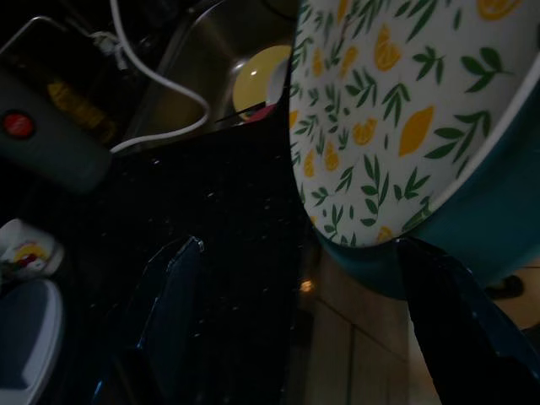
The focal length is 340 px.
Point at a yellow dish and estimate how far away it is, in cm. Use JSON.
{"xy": [256, 73], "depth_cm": 89.2}
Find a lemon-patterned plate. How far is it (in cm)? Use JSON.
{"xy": [407, 88], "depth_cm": 13.5}
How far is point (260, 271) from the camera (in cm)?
34.9
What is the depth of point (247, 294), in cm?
34.4
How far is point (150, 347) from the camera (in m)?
0.068
